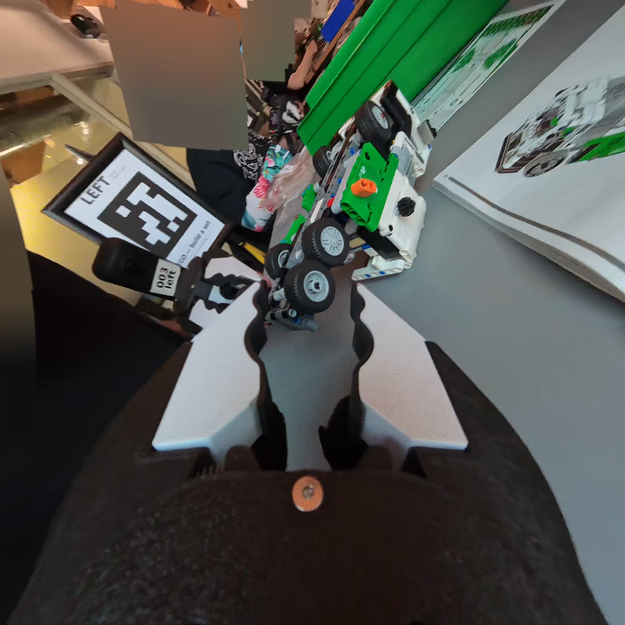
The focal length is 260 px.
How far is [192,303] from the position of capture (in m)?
0.289

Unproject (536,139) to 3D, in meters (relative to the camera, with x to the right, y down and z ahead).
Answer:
(0.153, -0.118, 0.179)

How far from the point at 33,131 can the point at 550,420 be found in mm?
4495

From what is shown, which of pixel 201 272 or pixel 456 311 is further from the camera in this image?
pixel 201 272

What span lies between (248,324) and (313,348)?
0.173 meters

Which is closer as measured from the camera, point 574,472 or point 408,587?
point 408,587

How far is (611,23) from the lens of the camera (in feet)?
0.593

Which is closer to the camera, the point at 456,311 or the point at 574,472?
the point at 574,472

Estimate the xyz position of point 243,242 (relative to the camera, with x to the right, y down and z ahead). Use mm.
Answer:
(-314, -321, 1196)

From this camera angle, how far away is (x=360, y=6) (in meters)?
1.915

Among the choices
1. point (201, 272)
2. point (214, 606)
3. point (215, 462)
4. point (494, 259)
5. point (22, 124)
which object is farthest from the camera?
point (22, 124)

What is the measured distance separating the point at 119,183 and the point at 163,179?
92 mm

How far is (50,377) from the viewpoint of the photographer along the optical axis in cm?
23.4

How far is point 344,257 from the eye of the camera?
16.8 cm

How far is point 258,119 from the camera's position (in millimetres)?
1779

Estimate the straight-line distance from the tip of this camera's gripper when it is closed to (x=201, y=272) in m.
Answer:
0.187

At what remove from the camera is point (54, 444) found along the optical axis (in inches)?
8.74

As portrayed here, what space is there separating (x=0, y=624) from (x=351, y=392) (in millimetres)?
295

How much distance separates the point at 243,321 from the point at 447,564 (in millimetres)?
86

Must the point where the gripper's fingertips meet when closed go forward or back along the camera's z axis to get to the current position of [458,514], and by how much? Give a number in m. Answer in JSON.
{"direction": "back", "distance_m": 0.106}

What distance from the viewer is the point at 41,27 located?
2.507 meters

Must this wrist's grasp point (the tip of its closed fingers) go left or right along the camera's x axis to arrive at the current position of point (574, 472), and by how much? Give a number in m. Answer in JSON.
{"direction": "right", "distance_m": 0.100}

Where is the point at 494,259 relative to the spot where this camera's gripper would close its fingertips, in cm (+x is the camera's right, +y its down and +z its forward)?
(11.6, -1.8, 1.3)

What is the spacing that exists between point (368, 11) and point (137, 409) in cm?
66.6

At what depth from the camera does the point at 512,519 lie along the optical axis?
0.162ft

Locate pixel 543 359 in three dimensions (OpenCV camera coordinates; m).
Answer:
(0.108, 0.022, 0.122)

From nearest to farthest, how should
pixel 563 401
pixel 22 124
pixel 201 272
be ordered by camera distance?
pixel 563 401
pixel 201 272
pixel 22 124
